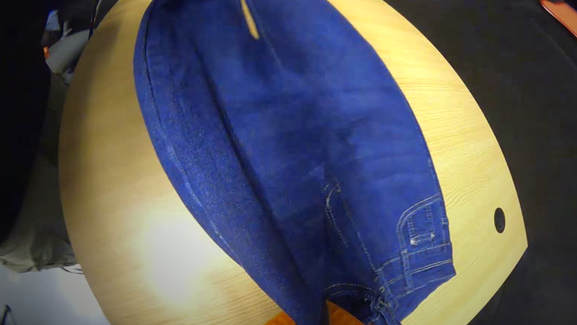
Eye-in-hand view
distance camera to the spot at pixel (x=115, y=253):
0.16 metres.
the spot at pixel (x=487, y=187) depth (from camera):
0.33 metres.
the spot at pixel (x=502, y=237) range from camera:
0.30 metres.
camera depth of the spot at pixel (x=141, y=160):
0.20 metres.
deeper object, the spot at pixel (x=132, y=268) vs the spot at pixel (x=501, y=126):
The spot at pixel (x=501, y=126).
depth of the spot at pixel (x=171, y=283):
0.17 metres.
